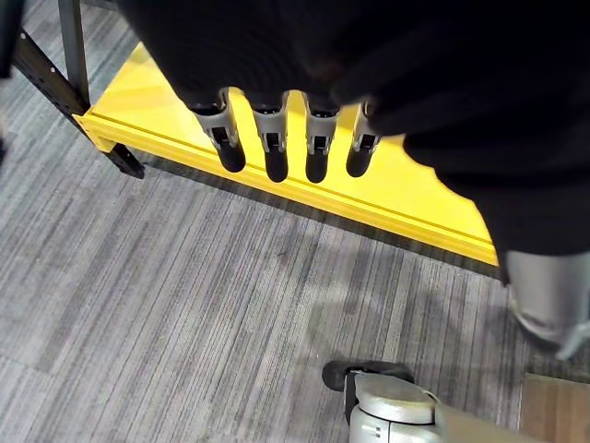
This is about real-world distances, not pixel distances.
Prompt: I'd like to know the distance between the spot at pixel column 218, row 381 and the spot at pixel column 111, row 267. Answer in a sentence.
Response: They're about 13.1 in apart.

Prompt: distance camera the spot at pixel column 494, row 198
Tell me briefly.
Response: Somewhere near 2.5 in.

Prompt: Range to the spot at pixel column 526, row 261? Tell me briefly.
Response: 2.8 in or so.

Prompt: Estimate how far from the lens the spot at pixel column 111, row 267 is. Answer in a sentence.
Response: The camera is 24.2 in from the spot at pixel column 111, row 267.

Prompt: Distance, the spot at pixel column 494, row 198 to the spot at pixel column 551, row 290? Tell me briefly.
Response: Just about 1.3 in.

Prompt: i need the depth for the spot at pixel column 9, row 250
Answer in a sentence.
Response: The spot at pixel column 9, row 250 sits about 24.2 in away.

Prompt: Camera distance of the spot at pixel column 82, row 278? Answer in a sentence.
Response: Its depth is about 23.9 in.

